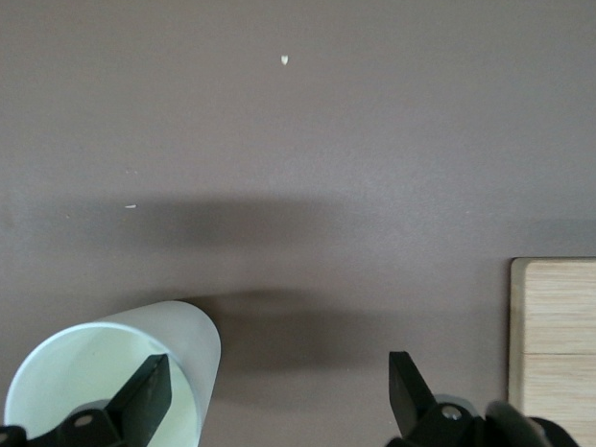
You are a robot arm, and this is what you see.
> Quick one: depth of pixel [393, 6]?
8.6 inches.
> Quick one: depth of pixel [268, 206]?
8.7 inches.
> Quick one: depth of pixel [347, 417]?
8.8 inches.
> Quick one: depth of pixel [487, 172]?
8.6 inches.
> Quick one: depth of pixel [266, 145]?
8.7 inches.
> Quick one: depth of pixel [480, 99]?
8.6 inches.
